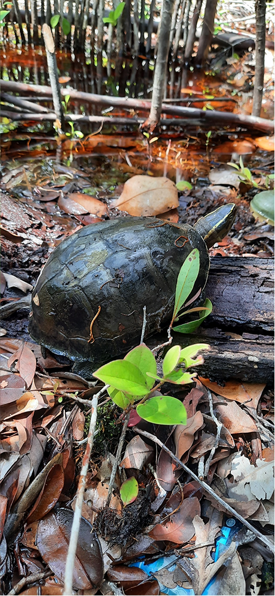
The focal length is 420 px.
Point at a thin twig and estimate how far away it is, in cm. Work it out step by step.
Position in the image: (117, 458)
Endpoints: (107, 505), (129, 412)
Size in the image = sqrt((129 - 107)**2 + (505 - 412)**2) = 96 px
True size ~ 6.4 cm
Distance from the camera = focal length * true size / size in the image = 420 * 6.4 / 96 = 28.0 cm
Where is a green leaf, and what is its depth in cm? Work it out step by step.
Position in the image: (186, 279)
Endpoints: (173, 318), (196, 249)
Size in the image = sqrt((196 - 173)**2 + (318 - 249)**2) = 73 px
True size ~ 5.7 cm
Distance from the camera = focal length * true size / size in the image = 420 * 5.7 / 73 = 32.8 cm
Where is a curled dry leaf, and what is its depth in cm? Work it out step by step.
Position in the image: (58, 549)
Endpoints: (45, 516), (99, 585)
Size in the image = sqrt((99 - 45)**2 + (585 - 516)**2) = 88 px
True size ~ 5.2 cm
Distance from the camera = focal length * true size / size in the image = 420 * 5.2 / 88 = 24.8 cm
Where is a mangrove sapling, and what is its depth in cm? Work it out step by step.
Position in the image: (143, 365)
Endpoints: (137, 413), (198, 251)
Size in the image = sqrt((198 - 137)**2 + (413 - 251)**2) = 173 px
True size ~ 10.5 cm
Distance from the camera = focal length * true size / size in the image = 420 * 10.5 / 173 = 25.5 cm
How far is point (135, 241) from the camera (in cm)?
37.1
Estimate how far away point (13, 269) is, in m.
0.45
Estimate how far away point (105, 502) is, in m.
0.28
